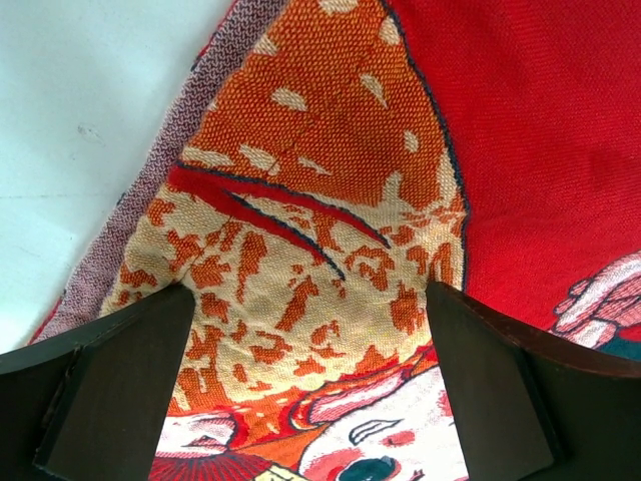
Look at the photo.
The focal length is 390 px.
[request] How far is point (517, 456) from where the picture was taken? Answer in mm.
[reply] Roughly 81 millimeters from the viewpoint.
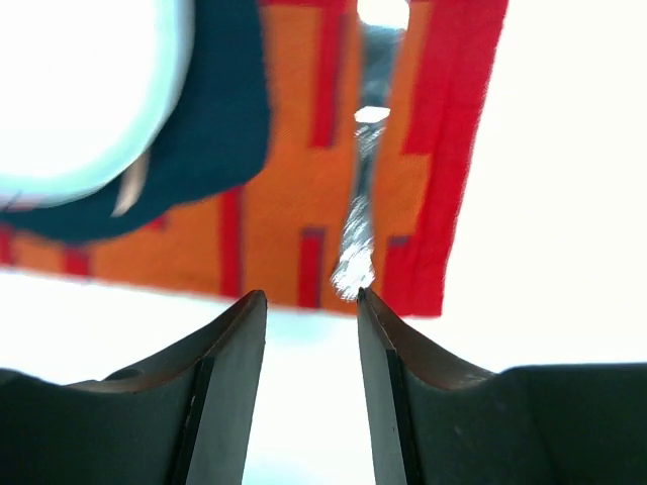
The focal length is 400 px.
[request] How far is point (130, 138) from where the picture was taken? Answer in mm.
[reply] Roughly 212 millimeters from the viewpoint.
